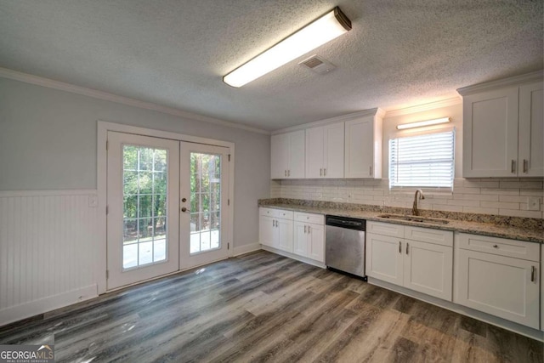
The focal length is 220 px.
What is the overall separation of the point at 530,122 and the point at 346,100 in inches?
70.7

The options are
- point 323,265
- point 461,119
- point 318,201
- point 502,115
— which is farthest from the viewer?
point 318,201

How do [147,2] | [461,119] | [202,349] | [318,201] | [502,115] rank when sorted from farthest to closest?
1. [318,201]
2. [461,119]
3. [502,115]
4. [202,349]
5. [147,2]

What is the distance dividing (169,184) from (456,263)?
3.69 m

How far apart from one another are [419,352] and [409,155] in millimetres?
2424

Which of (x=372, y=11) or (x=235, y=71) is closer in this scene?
(x=372, y=11)

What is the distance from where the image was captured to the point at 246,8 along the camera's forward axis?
4.59ft

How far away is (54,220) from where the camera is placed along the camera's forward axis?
8.04ft

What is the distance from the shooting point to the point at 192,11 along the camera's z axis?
56.1 inches

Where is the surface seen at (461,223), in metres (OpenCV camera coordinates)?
(2.24, 0.49, 2.63)

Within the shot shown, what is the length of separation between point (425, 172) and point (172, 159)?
365 cm

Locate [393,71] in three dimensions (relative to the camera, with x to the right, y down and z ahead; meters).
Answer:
(1.17, -1.06, 2.17)

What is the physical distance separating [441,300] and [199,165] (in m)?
3.70

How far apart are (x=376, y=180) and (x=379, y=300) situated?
1749mm

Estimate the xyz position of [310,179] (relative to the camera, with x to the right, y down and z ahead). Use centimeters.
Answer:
(77, -3, 446)

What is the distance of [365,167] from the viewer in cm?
341

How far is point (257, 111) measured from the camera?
11.3 feet

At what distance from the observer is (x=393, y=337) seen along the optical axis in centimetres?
204

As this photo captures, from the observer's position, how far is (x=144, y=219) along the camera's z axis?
10.1 feet

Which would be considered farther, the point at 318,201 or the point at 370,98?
the point at 318,201

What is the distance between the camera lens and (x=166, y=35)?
5.44 feet

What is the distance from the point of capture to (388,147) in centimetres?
345

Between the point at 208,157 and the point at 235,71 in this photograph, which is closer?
the point at 235,71
